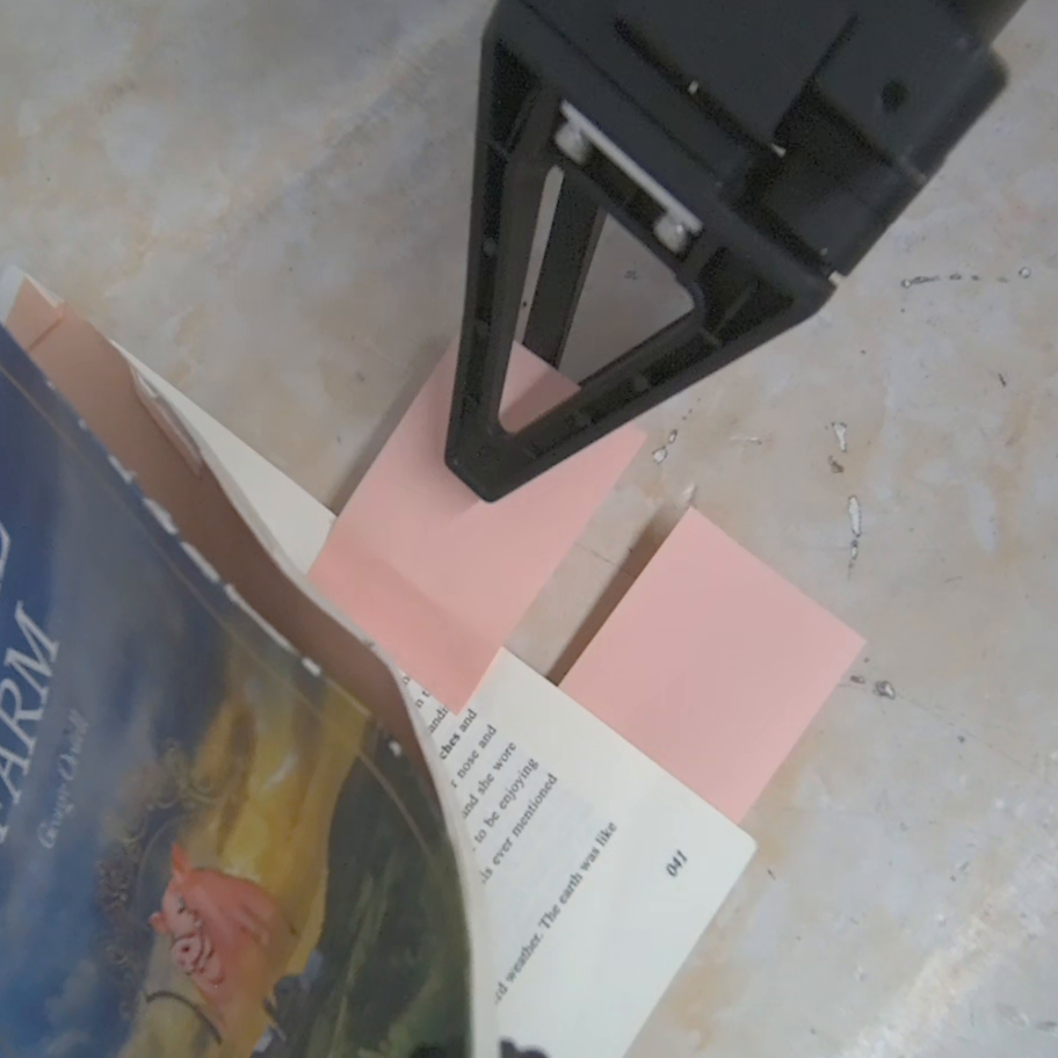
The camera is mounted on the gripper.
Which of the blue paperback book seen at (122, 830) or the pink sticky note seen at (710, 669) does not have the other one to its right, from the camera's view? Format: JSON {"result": "the pink sticky note"}
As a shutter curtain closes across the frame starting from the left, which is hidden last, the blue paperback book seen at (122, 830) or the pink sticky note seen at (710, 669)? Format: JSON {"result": "the pink sticky note"}
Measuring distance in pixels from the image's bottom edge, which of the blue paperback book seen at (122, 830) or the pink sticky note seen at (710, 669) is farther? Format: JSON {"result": "the pink sticky note"}
